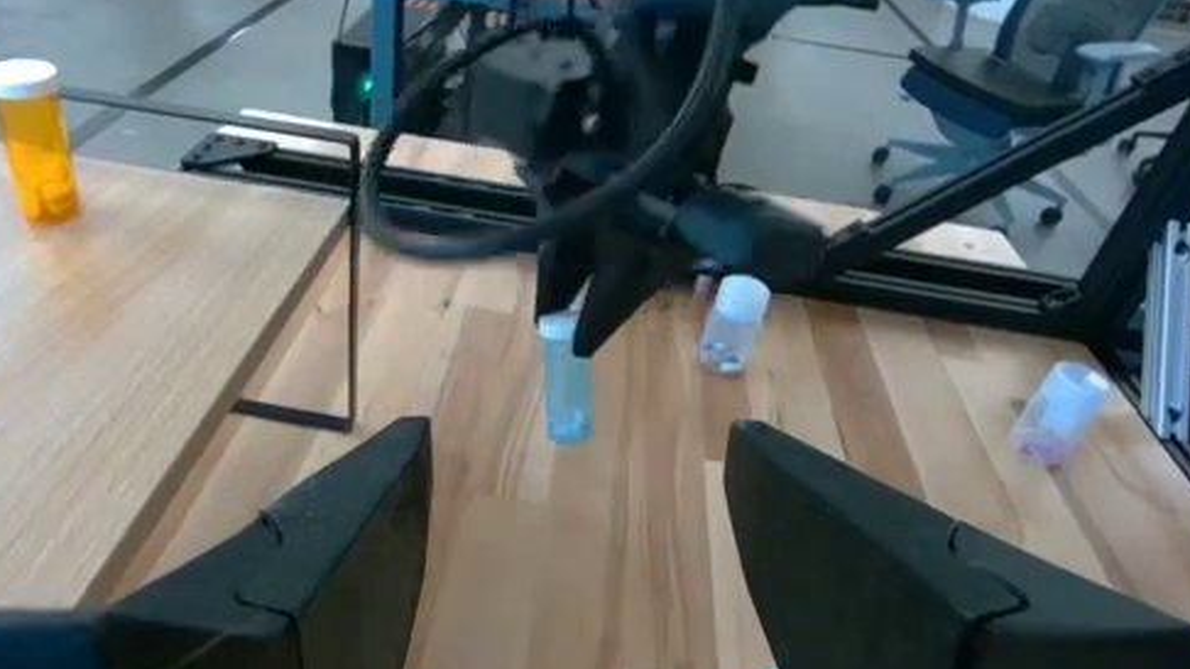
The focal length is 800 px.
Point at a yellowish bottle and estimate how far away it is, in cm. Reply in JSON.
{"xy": [18, 82], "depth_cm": 29.9}
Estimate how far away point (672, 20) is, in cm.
31.0
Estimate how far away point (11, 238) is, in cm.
31.9
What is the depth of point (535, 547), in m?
0.41
